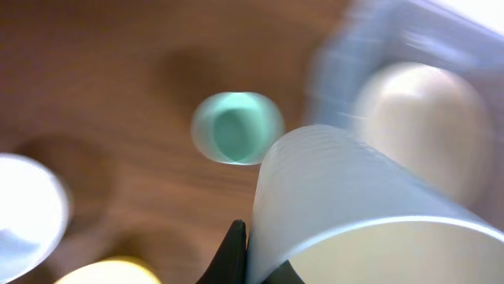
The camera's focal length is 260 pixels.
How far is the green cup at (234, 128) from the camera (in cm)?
37.0
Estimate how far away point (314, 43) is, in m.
0.408
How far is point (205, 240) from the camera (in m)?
0.336
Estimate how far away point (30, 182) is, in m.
0.290
